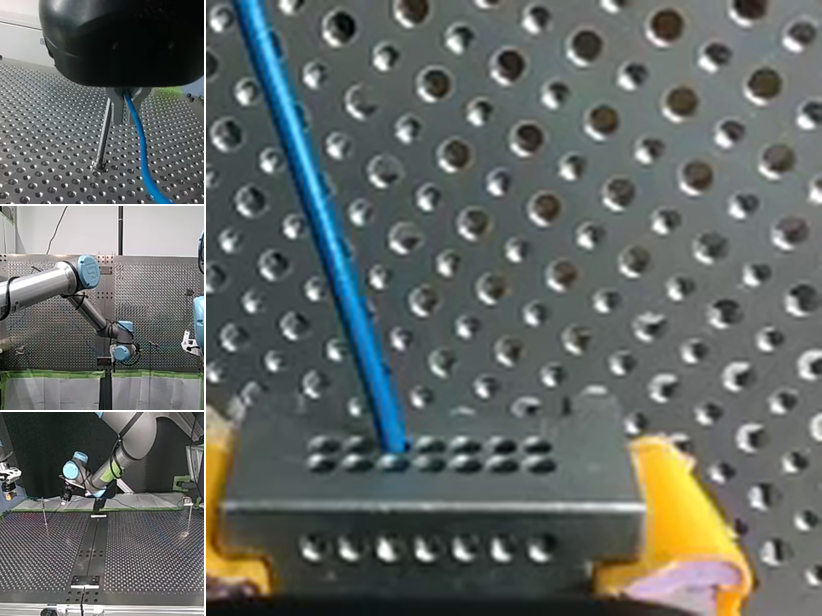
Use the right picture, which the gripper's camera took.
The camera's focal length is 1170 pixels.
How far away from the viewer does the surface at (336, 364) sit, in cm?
34 centimetres
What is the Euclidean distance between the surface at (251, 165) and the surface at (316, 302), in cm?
4 centimetres
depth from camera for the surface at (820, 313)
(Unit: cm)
32 centimetres
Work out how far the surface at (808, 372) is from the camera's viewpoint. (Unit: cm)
33 centimetres
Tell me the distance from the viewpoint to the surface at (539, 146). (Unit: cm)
31 centimetres
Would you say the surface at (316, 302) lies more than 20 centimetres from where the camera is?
yes
